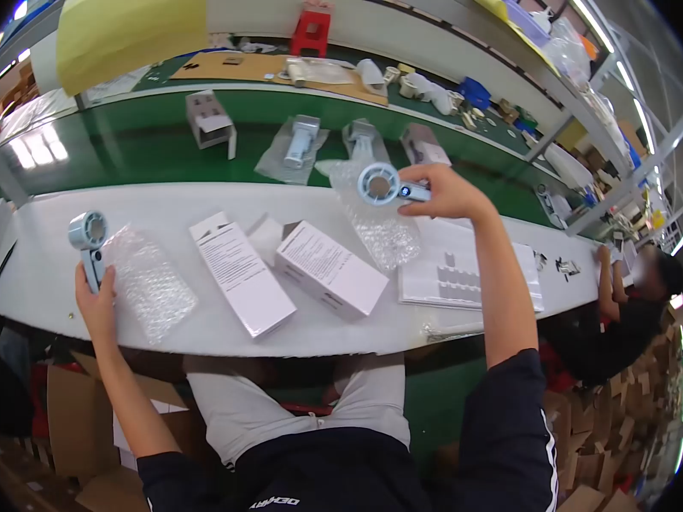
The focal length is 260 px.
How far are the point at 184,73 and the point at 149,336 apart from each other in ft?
2.96

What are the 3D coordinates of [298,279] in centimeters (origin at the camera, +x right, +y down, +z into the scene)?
(-6.6, 3.7, 40.1)

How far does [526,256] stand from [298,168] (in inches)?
26.93

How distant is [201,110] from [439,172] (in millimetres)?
534

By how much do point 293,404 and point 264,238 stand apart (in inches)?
29.72

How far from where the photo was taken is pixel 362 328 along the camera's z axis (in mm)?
420

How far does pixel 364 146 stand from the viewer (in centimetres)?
59.7

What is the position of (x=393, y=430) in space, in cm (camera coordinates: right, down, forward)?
(12.2, 39.5, 49.2)

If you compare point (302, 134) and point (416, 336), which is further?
point (302, 134)

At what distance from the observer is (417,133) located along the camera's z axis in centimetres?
66.0

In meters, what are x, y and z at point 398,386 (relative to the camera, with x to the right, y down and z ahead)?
(0.158, 0.357, 0.646)

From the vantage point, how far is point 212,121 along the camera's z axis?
46.5cm

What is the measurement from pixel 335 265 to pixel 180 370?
0.55 metres

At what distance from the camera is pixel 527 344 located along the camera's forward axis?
0.28 metres

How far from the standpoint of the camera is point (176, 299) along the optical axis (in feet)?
1.11

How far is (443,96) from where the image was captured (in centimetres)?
91.3

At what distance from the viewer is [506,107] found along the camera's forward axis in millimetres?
3777

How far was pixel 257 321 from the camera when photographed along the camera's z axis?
12.15 inches

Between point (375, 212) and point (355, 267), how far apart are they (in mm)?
93
